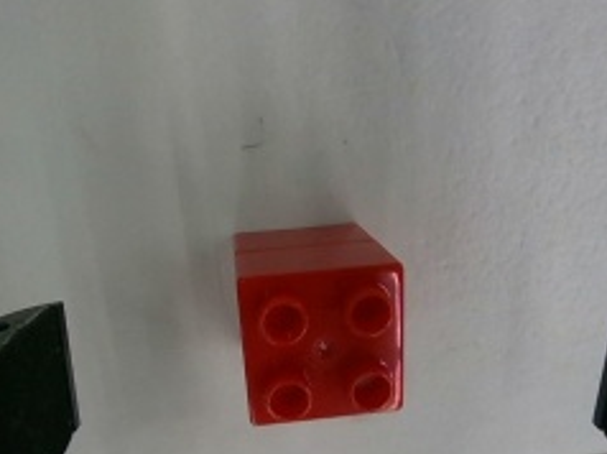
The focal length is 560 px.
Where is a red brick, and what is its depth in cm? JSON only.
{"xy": [320, 325], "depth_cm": 10.4}
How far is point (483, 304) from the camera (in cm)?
14.9
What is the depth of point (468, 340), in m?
0.152
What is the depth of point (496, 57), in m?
0.130
